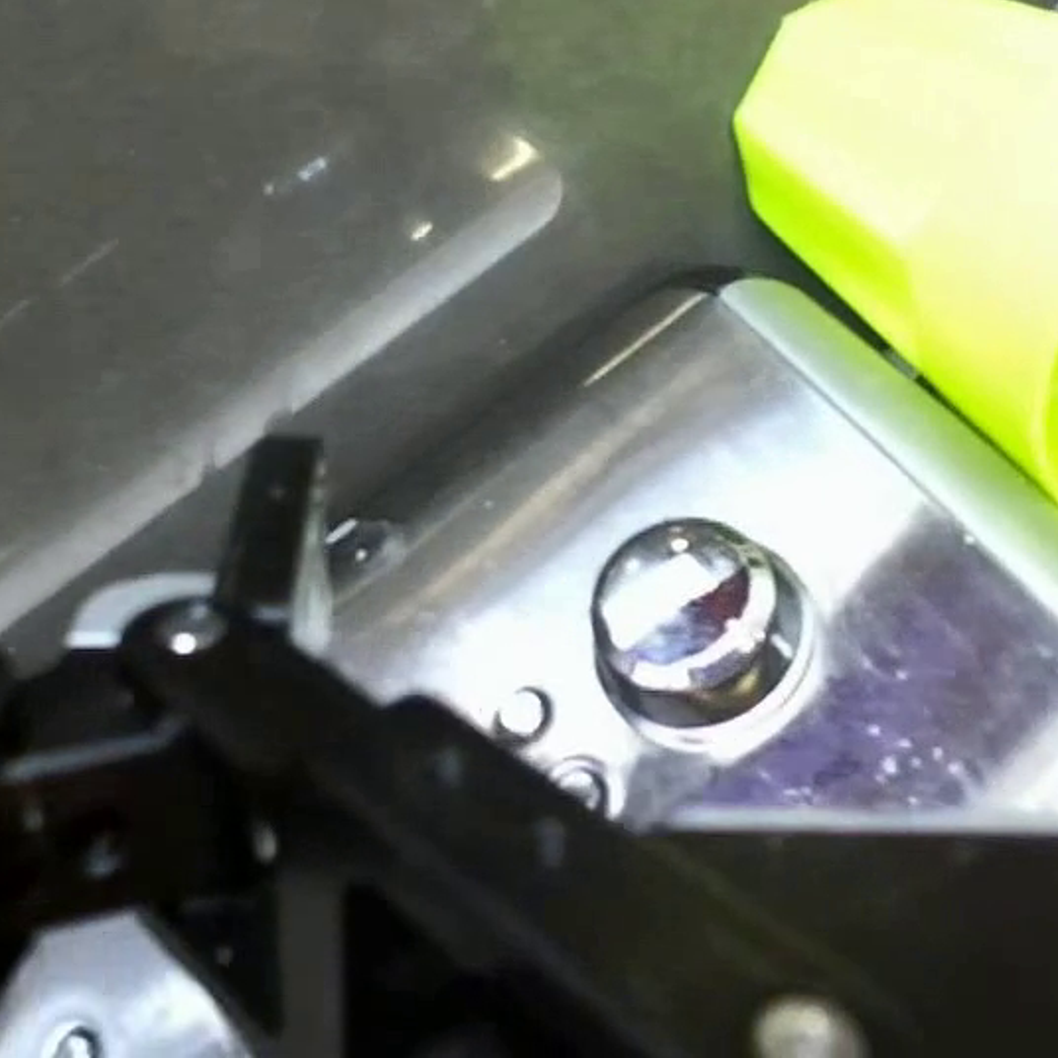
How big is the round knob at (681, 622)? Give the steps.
True span: about 3.6 cm
Endpoints: (593, 622), (802, 622)
Apparent span = 802 - 593 = 209 px
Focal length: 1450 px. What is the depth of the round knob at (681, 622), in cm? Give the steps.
Depth = focal length * true span / apparent span = 1450 * 3.6 / 209 = 25.0 cm
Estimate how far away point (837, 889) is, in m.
0.090
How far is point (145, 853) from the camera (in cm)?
11.5
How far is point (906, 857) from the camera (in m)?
0.093
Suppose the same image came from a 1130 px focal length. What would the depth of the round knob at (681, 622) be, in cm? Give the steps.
Depth = focal length * true span / apparent span = 1130 * 3.6 / 209 = 19.5 cm
